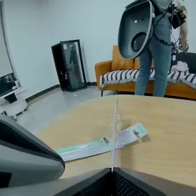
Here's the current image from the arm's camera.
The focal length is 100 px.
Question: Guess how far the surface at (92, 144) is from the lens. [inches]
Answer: 8.4in

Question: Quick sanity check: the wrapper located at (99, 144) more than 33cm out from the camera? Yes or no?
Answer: No

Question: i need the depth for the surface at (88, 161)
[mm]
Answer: 174mm

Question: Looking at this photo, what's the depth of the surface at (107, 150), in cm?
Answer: 19.1cm

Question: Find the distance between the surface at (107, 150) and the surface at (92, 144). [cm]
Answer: 3.9cm

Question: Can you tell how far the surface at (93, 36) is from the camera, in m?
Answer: 2.013m

